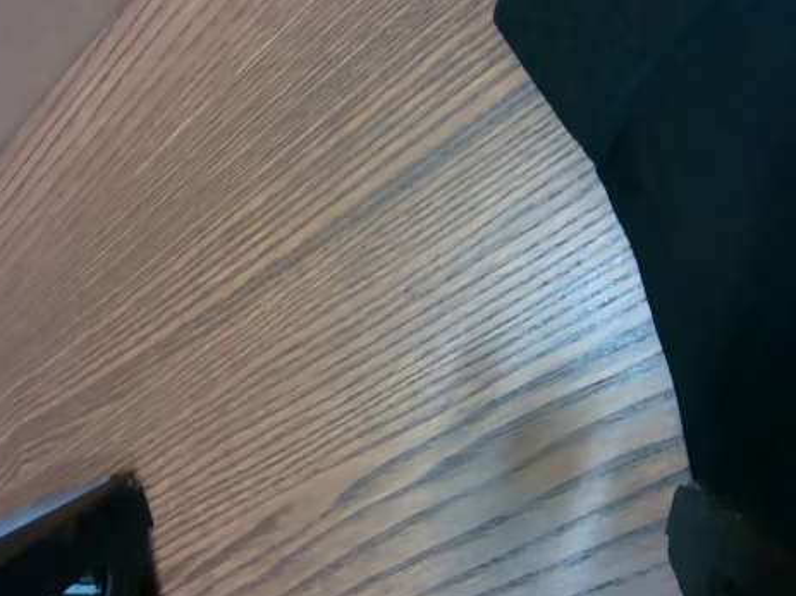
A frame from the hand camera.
Q: For alignment with the black garment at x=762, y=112, would you move the gripper left or right?
A: right
Q: Measured only along the gripper's pointing direction, how far away from the fingertips is the black garment?
A: 8.3 cm
